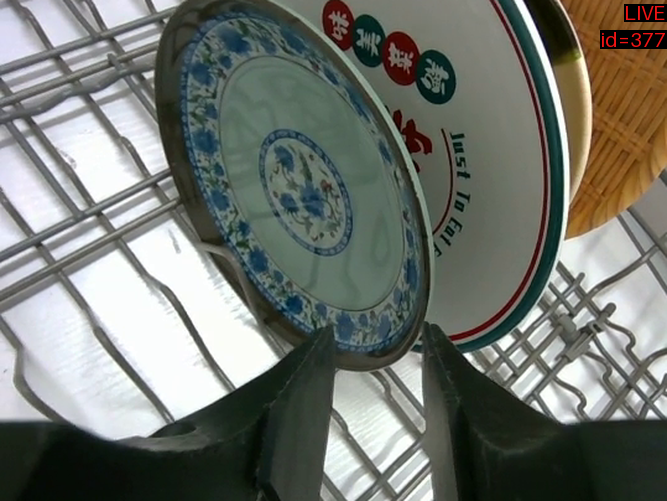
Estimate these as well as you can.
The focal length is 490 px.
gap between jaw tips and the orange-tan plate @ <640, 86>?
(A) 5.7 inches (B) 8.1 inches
(A) 5.7 inches
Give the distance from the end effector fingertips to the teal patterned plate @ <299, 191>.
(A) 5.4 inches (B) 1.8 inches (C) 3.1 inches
(C) 3.1 inches
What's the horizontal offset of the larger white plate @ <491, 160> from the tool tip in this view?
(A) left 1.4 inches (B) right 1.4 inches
(B) right 1.4 inches
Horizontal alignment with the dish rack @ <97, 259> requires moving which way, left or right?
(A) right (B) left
(B) left
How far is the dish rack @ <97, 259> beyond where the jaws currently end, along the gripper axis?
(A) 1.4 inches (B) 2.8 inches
(B) 2.8 inches
